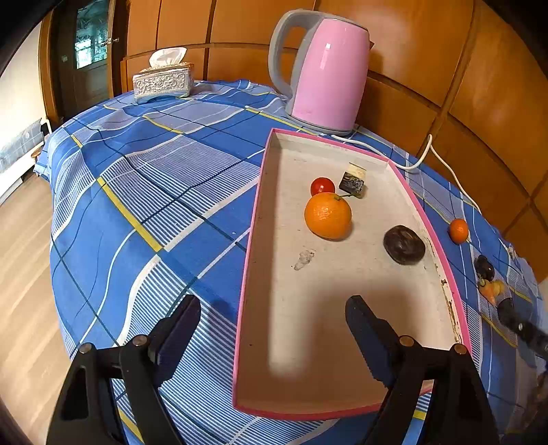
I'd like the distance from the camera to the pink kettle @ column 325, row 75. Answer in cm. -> Close to 26.9 centimetres.
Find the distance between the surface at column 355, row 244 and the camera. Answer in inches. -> That's 7.3 inches.
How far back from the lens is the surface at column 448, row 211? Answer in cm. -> Maybe 29.5 centimetres.
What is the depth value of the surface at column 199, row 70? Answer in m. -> That's 0.566 metres.
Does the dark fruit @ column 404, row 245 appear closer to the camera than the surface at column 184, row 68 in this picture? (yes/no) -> Yes.
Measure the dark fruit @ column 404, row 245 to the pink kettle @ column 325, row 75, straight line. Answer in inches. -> It comes to 11.8 inches.
